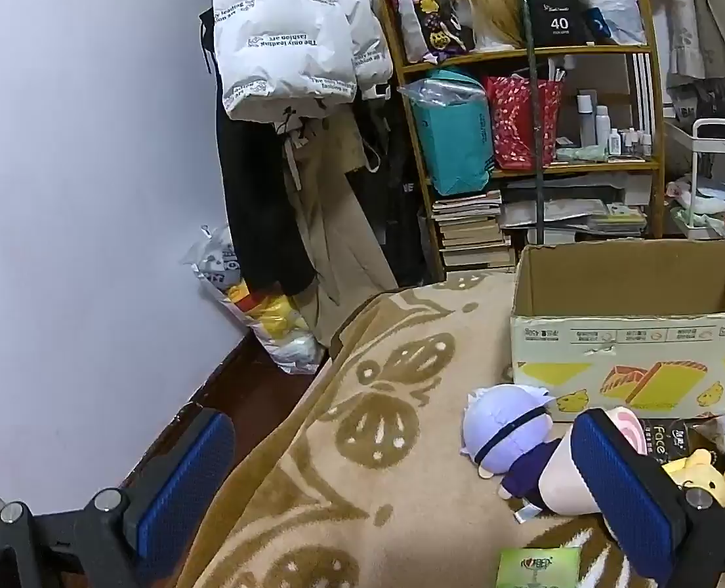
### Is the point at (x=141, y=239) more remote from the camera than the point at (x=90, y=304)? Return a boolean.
True

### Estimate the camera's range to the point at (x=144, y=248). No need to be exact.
94 centimetres

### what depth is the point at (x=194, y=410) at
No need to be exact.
107 centimetres

